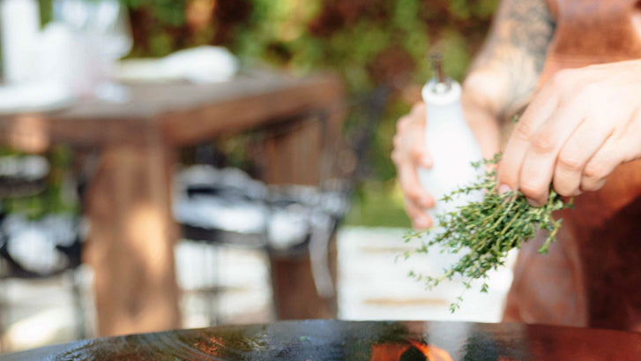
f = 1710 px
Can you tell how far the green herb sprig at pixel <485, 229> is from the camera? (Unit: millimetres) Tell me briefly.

The distance from the camera to the green herb sprig at pixel <485, 229> is 1474 mm.

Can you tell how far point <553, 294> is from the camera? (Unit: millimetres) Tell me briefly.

The distance from the camera to point <553, 294> is 1822 mm.

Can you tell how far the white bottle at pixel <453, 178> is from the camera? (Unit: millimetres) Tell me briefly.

The distance from the camera to the white bottle at pixel <453, 178> is 1562 mm.

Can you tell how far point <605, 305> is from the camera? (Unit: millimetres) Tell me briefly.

The distance from the camera to point <605, 305> is 1749 mm.

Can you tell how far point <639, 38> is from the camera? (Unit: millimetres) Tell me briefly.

The distance from the camera to point <639, 38> is 1598 mm.

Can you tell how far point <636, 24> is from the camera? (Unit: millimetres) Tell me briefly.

The distance from the camera to point <636, 24> is 1599 mm.

